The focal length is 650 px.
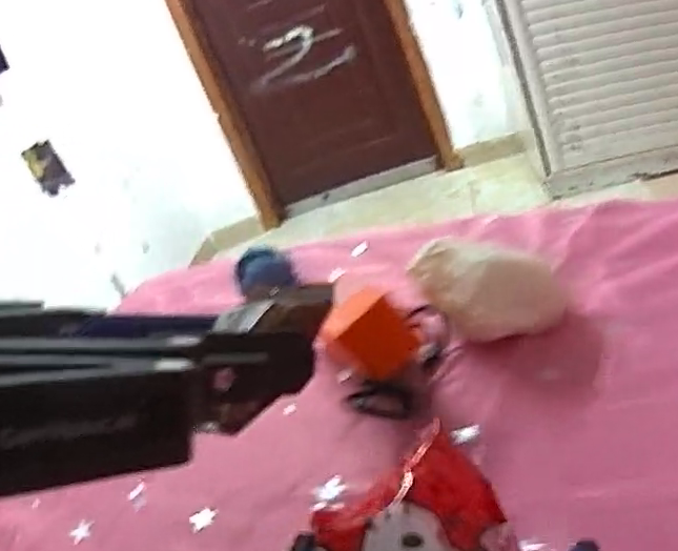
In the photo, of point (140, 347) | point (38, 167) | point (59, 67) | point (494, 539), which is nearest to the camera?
point (494, 539)

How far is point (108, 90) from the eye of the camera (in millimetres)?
2500

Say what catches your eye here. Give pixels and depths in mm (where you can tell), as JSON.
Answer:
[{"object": "brown wrapper", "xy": [292, 318]}, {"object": "orange box", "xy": [376, 342], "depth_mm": 220}, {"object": "black hair tie", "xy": [382, 400]}]

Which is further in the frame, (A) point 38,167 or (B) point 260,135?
(B) point 260,135

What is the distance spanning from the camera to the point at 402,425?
23.2 centimetres

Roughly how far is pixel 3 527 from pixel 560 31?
6.603ft

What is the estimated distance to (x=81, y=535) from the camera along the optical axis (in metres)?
0.252

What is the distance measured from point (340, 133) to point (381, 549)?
276.1 centimetres

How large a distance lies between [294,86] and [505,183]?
99.1cm

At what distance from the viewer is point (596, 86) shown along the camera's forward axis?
6.347ft

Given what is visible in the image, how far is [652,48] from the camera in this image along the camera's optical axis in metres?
1.841

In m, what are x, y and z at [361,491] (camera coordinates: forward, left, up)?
(0.211, -0.007, -0.073)

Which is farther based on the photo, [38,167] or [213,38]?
[213,38]

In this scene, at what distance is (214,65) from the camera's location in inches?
105.75

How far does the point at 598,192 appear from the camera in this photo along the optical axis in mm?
2031

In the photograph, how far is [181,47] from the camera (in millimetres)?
2633

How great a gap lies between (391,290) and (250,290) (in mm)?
84

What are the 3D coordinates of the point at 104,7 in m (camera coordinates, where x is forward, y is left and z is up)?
(2.530, 1.040, 1.191)
